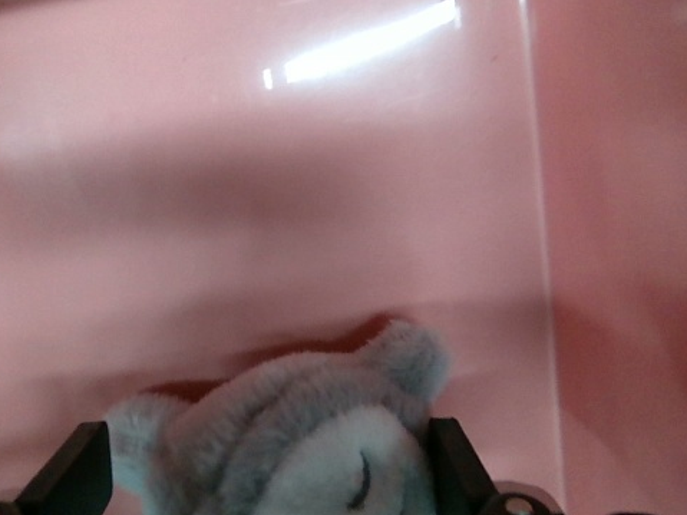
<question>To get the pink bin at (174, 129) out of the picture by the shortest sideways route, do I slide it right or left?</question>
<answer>left</answer>
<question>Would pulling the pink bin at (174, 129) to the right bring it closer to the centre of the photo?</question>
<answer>yes</answer>
